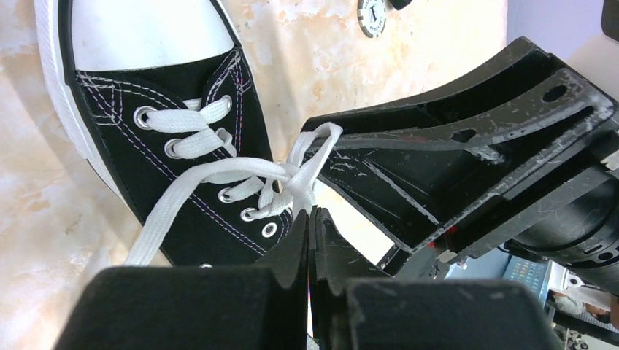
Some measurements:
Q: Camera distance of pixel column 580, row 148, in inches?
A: 5 in
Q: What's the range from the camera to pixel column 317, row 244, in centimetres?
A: 10 cm
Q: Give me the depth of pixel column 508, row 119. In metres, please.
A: 0.12 m
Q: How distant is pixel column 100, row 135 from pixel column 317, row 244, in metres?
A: 0.10 m
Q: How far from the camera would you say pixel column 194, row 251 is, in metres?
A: 0.16 m
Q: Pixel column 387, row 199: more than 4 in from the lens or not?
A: Yes
